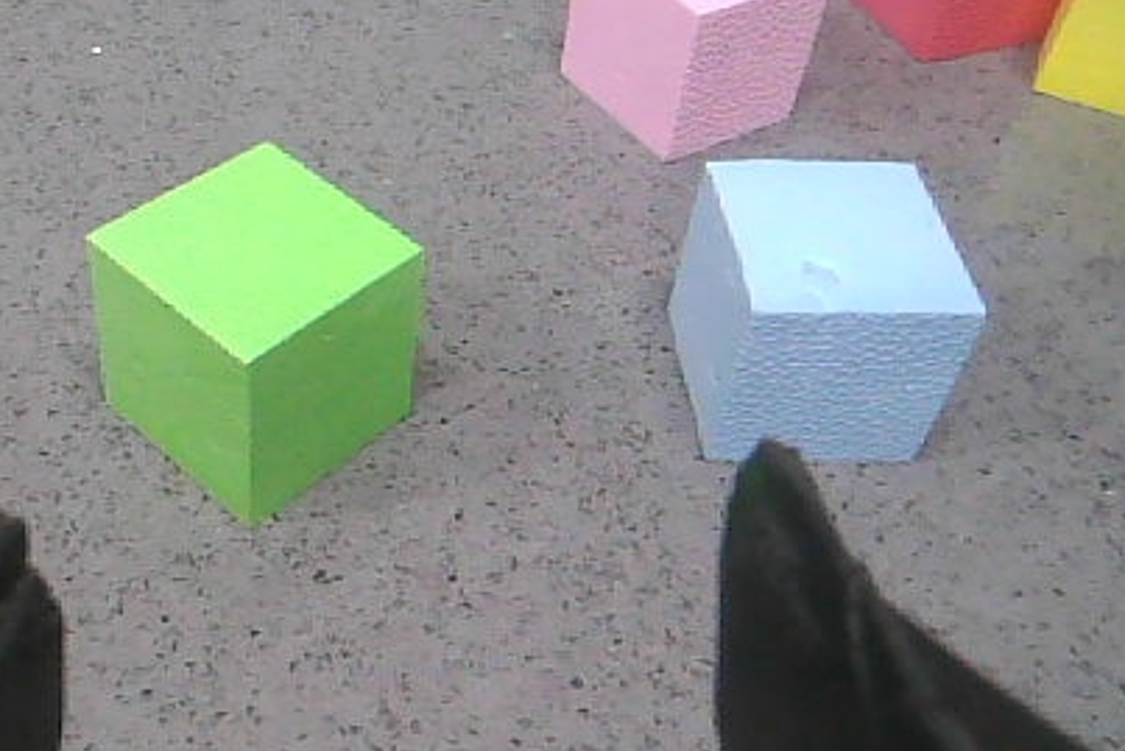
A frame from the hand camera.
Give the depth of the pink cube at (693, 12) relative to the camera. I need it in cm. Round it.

44 cm

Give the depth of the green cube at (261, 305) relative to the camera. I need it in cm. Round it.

33 cm

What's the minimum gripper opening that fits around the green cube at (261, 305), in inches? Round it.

4 in

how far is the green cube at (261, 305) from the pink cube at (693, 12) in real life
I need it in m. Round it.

0.20 m

